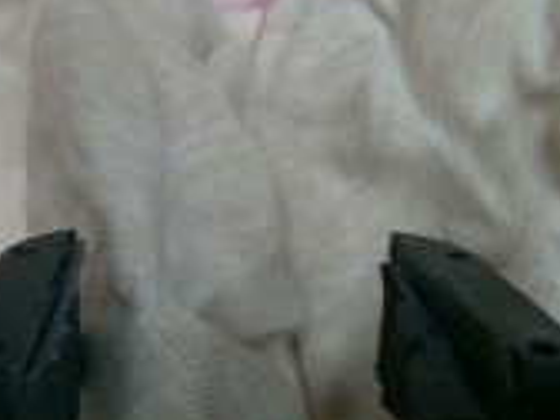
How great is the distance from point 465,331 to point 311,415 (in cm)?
5.8

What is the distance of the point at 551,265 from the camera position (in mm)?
121

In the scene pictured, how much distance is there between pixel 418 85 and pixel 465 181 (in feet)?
0.067

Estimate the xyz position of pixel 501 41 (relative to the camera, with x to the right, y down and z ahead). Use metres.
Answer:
(0.038, -0.029, 0.135)

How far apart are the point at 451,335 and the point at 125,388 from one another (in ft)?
0.130

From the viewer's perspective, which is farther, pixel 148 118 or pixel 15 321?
pixel 148 118

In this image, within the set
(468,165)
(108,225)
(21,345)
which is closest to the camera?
(21,345)

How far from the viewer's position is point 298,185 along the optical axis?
0.144 meters

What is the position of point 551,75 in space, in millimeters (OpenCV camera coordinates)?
(45, -23, 132)

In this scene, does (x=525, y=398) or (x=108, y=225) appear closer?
(x=525, y=398)

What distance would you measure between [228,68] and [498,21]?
0.158 ft

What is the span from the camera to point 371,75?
14.2cm

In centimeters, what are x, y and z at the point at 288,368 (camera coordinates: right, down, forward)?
(0.1, 2.9, 13.2)

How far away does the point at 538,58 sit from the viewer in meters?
0.134

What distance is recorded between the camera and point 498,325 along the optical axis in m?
0.078

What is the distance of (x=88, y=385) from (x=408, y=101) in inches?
3.19

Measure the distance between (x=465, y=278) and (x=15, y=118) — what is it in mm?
94

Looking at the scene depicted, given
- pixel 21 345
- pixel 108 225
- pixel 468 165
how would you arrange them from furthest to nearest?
1. pixel 468 165
2. pixel 108 225
3. pixel 21 345

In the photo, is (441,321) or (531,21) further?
(531,21)

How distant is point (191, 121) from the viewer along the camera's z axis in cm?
10.9

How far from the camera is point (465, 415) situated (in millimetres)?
77

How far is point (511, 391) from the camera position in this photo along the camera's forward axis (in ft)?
0.238

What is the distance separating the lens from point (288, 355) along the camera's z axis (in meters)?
0.133
